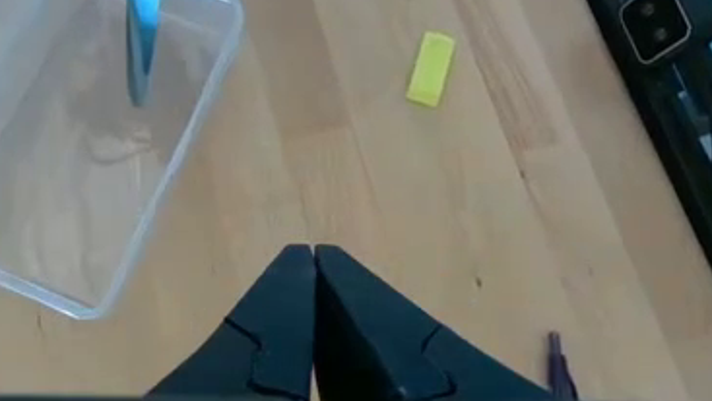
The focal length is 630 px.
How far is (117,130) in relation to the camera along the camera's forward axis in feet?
1.23

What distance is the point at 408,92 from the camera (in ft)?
1.37

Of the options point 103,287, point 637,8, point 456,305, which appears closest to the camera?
point 103,287

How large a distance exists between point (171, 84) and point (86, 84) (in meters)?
0.06

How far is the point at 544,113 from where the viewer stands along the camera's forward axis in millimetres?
436

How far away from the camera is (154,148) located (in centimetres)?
37.7

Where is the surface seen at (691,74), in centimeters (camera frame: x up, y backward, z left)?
(8.0, -42.5, -20.7)

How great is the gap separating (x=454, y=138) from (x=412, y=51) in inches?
2.62

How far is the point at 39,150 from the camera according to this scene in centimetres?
36.2

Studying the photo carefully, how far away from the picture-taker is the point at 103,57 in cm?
38.6

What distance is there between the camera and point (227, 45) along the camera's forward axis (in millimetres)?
404

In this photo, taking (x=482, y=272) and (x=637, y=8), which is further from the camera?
(x=637, y=8)

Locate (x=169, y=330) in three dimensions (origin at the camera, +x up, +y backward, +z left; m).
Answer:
(-0.075, -0.351, 0.107)

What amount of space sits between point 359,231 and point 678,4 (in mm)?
237

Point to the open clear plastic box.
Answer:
(47,181)

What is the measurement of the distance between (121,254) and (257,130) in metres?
0.11

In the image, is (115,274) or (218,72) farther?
(218,72)

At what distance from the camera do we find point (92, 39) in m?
0.39
